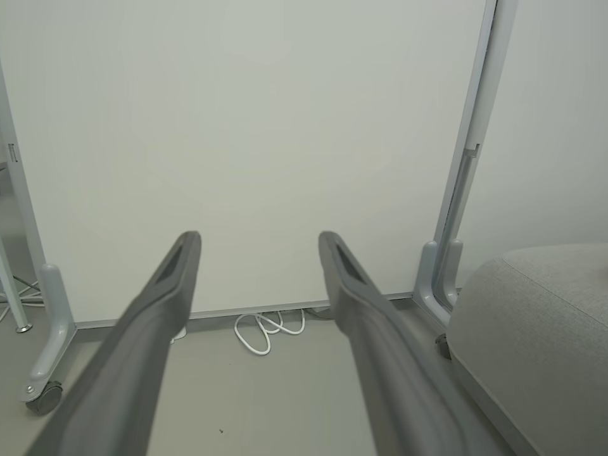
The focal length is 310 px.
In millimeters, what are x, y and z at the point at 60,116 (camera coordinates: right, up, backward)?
(-470, 217, -540)

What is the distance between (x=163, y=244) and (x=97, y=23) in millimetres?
457

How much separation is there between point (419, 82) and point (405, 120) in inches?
3.31

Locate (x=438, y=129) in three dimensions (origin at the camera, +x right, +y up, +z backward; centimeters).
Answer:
(31.9, 23.6, -76.7)

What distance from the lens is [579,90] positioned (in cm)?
82.0

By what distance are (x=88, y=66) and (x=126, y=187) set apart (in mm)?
241

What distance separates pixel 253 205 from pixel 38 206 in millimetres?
461

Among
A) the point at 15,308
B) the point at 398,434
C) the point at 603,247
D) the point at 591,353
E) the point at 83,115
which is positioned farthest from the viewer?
the point at 15,308

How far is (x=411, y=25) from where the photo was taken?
2.138 ft

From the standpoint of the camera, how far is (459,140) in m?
0.79

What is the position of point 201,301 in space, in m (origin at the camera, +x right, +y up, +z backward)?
(-0.264, -0.189, -0.782)

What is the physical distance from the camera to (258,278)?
804mm

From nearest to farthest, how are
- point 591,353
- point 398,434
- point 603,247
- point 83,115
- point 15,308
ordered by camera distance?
point 398,434
point 591,353
point 83,115
point 603,247
point 15,308

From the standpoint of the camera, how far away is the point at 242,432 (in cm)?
60.2

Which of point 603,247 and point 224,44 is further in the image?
point 603,247

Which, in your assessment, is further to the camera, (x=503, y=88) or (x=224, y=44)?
(x=503, y=88)

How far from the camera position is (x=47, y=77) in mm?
509

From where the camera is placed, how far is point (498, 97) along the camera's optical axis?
774 millimetres

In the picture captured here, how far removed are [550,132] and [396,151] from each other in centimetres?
43.5

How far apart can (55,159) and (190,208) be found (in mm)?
288

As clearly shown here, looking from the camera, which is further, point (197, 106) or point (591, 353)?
point (197, 106)

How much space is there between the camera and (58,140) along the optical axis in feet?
1.82

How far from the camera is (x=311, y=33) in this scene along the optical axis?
23.85 inches
